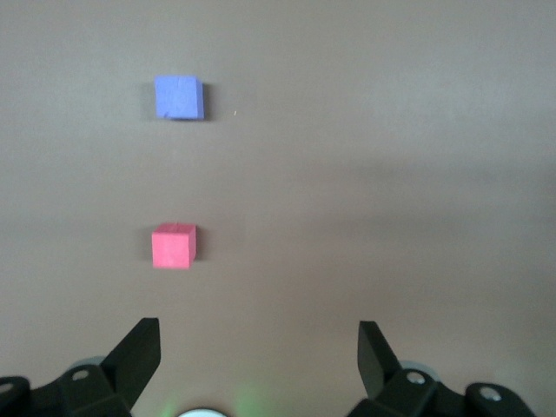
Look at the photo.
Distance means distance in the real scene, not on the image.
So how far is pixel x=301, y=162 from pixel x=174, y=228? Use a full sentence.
The estimated distance from pixel x=174, y=228 to pixel x=301, y=162 is 24.7 cm.

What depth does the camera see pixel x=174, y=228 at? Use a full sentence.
The estimated depth of pixel x=174, y=228 from the camera is 57.8 cm.

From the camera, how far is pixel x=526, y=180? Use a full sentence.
In this image, the depth of pixel x=526, y=180 is roughly 61.6 cm.

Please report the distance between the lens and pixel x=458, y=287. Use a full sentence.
Pixel x=458, y=287 has a depth from the camera of 66.1 cm.

